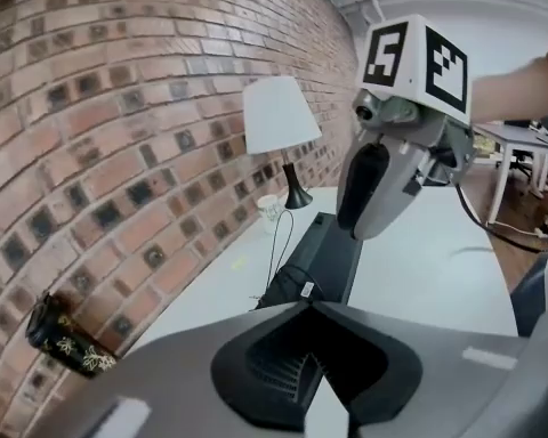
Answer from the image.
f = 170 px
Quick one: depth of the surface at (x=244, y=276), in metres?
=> 0.365
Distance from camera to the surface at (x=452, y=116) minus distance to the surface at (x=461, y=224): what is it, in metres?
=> -0.166
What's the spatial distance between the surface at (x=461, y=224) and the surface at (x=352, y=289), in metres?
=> 0.296
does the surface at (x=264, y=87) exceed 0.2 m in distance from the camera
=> yes
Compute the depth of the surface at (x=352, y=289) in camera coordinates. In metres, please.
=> 0.248
